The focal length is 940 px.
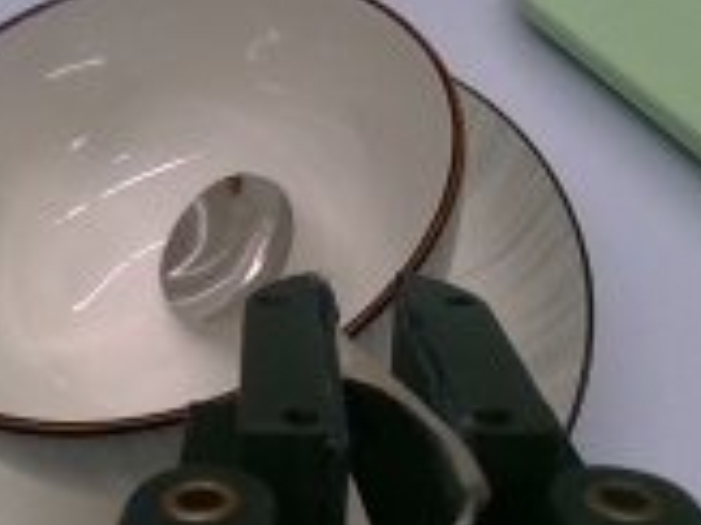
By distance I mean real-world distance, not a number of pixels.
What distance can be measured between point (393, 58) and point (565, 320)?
0.062 metres

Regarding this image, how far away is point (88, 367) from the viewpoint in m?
0.198

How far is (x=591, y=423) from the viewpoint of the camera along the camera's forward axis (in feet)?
0.673

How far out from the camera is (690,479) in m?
0.195

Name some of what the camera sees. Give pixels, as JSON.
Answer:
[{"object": "spoon", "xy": [419, 471]}]

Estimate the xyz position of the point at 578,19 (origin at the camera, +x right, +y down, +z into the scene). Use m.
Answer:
(0.066, -0.072, 0.286)

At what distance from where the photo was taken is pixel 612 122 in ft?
0.854

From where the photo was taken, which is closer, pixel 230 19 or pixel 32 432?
pixel 32 432

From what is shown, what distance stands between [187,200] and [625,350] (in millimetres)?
105

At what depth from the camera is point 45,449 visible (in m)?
0.140

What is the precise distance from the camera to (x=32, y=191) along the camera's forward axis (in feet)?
0.659

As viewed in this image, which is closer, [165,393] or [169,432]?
[169,432]

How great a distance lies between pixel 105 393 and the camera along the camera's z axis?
0.638 ft

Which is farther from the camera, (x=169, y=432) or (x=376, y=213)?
(x=376, y=213)

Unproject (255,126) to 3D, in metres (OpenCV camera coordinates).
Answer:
(-0.022, -0.030, 0.210)

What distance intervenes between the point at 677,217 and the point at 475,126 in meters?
0.056

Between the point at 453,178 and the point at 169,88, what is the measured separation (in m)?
0.080

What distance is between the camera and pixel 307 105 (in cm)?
20.4
